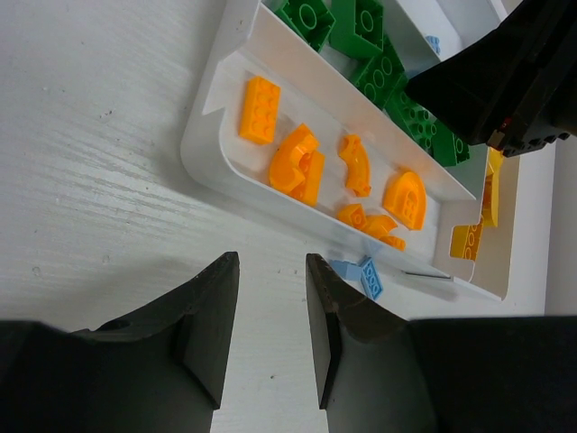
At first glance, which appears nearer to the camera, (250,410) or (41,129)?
(41,129)

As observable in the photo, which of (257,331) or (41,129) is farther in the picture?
(257,331)

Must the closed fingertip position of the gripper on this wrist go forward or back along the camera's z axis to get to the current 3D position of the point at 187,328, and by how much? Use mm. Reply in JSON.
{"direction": "back", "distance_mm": 75}

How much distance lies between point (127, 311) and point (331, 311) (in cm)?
10.6

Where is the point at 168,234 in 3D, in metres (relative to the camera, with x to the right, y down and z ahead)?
(-0.057, 0.006, 0.164)

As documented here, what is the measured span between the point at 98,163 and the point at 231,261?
0.227 ft

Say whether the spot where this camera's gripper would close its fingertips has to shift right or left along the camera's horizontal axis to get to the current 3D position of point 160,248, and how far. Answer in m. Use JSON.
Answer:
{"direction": "left", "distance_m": 0.054}

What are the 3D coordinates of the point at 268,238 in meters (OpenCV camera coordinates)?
(-0.013, 0.010, 0.203)

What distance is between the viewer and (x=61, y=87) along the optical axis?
13.5cm

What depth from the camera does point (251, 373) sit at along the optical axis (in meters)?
0.197

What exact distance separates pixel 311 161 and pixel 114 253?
4.41 inches

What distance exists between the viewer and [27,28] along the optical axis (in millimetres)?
128

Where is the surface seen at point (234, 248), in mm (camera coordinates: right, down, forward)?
(-30, 14, 189)

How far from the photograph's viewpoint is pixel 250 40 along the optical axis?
180 millimetres

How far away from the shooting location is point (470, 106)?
228 mm

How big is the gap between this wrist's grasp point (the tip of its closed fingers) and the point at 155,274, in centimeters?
5.7

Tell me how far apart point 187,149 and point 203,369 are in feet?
0.339

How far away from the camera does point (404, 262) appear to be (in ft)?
0.856

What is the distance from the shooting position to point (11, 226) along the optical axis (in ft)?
0.411

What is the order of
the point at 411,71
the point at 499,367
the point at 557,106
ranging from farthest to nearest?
the point at 411,71
the point at 557,106
the point at 499,367

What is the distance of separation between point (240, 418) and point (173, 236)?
107mm

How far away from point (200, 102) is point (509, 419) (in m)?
0.165

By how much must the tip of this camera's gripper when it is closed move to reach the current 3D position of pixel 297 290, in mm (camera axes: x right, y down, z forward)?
(10, 26, 71)

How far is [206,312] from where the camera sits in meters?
0.091

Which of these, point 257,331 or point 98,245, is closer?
point 98,245

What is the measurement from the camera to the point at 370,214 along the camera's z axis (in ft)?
0.866

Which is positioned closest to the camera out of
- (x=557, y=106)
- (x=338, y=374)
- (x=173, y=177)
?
(x=338, y=374)
